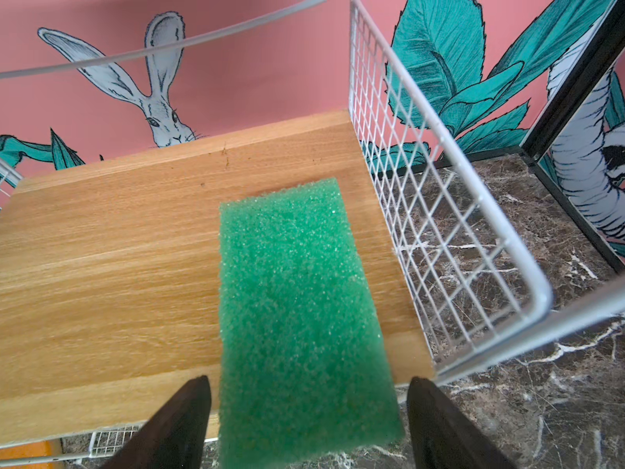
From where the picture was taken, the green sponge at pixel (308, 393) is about 4 inches away.
